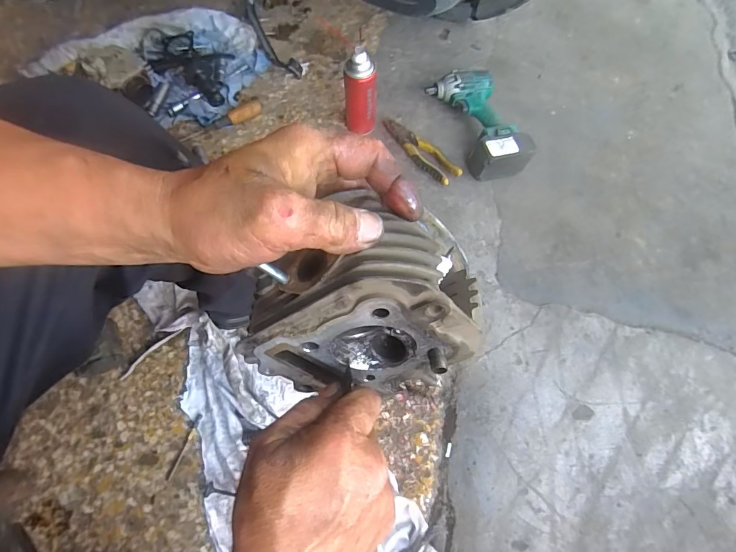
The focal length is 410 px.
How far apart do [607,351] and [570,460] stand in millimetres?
205

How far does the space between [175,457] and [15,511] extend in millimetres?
215

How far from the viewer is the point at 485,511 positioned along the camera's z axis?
598mm

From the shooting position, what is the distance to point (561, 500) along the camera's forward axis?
2.072 feet

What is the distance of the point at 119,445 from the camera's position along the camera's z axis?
618mm

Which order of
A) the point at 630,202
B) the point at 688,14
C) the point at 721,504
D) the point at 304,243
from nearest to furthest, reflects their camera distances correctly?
the point at 304,243, the point at 721,504, the point at 630,202, the point at 688,14

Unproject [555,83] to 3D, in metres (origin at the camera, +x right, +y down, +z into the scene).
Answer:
(0.427, -0.438, 0.941)

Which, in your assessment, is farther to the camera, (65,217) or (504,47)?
(504,47)

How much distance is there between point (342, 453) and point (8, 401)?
0.249 metres

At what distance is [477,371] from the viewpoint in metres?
0.674

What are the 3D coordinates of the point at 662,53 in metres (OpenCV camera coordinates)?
(0.757, -0.571, 1.062)

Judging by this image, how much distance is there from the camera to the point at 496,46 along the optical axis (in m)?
0.944

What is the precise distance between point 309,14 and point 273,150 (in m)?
0.965

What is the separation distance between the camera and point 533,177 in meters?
0.839

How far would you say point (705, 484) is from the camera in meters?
0.690

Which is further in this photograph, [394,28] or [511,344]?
[394,28]

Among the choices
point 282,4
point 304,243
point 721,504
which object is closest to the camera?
point 304,243

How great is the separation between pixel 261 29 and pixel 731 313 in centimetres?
115.0

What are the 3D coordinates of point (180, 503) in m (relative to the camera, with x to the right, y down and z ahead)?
(-0.269, 0.327, 0.593)

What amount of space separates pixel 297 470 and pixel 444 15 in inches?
39.96

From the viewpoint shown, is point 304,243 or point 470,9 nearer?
point 304,243

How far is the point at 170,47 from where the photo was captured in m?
0.892

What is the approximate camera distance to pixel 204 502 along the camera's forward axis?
59.2 cm
